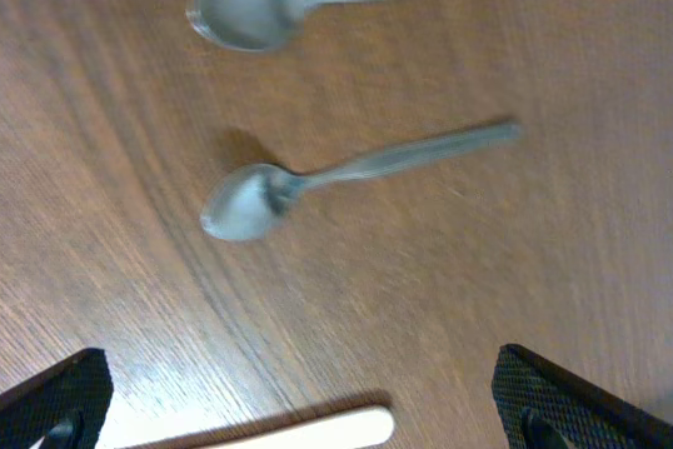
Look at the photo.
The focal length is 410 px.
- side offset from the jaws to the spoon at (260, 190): 0.017 m left.
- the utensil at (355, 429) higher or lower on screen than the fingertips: Lower.
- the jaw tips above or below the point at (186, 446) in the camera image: Above.
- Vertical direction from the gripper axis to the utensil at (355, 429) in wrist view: Down.
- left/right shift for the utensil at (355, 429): 0.027 m right.
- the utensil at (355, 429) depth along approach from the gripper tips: 0.073 m.
